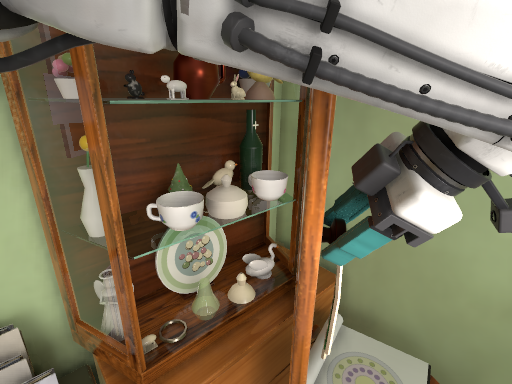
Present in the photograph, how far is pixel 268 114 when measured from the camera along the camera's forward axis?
0.893 metres

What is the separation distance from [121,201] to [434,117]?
67.5cm

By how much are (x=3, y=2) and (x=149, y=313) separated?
74.3 centimetres

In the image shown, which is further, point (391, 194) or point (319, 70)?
point (391, 194)

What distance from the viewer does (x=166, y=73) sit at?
2.145 ft

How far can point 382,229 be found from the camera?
9.34 inches

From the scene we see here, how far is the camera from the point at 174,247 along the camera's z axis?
2.341 ft

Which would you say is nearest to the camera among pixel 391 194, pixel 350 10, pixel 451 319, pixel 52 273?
pixel 350 10

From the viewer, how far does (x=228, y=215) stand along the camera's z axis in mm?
637

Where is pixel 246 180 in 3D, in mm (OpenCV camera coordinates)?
(-29, -35, 834)

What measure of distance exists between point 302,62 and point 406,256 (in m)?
0.805

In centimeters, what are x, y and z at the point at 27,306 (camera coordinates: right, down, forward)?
(-50.5, 25.3, 60.7)

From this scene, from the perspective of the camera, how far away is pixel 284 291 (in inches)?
33.14

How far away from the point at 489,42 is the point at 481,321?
2.678 feet

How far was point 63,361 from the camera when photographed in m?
0.692

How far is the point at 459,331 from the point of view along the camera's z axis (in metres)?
0.704

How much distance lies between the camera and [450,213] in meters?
0.215

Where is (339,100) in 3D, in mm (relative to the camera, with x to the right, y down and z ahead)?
(246, -269, 810)

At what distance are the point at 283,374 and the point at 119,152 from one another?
78.9 centimetres

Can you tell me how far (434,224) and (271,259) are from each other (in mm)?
682

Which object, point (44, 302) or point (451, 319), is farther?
point (451, 319)

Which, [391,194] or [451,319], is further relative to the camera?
[451,319]

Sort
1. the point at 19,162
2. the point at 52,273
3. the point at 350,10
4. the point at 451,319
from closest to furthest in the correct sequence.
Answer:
the point at 350,10 < the point at 19,162 < the point at 52,273 < the point at 451,319
